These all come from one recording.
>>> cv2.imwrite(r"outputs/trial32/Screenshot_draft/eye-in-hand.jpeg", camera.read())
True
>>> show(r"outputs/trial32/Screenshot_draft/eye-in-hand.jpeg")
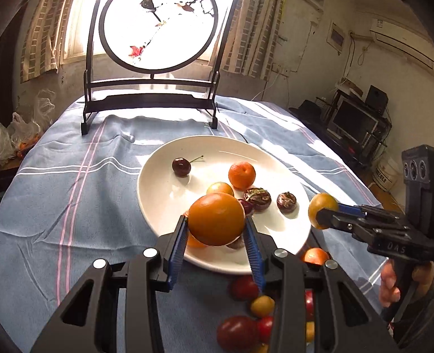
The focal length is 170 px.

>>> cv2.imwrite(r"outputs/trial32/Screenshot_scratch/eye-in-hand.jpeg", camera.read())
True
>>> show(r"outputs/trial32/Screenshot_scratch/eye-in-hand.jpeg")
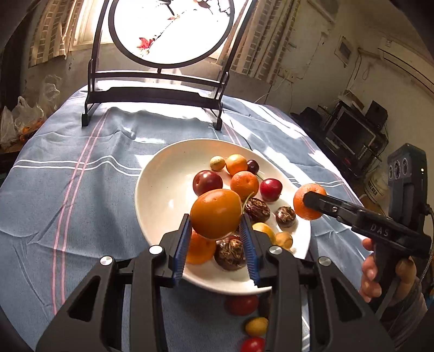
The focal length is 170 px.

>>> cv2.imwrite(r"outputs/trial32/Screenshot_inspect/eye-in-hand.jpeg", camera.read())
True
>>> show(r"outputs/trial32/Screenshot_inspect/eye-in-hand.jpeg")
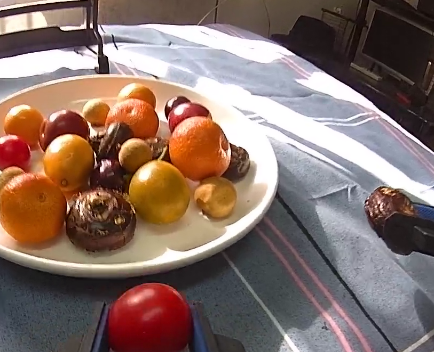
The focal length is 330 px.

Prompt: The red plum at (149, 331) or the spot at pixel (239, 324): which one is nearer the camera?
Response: the red plum at (149, 331)

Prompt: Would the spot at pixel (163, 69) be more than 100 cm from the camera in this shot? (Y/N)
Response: N

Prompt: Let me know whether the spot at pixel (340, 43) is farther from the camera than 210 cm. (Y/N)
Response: N

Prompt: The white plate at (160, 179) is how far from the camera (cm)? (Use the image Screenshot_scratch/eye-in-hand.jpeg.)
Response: 22.4 cm

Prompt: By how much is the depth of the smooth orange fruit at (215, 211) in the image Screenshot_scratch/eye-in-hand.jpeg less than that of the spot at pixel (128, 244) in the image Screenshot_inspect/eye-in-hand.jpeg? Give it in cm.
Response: 8.7 cm

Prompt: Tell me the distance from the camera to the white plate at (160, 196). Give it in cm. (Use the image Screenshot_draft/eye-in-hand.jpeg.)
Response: 22.4 cm

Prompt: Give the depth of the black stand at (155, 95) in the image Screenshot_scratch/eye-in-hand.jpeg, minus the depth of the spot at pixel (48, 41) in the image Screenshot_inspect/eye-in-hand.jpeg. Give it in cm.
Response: -6.5 cm

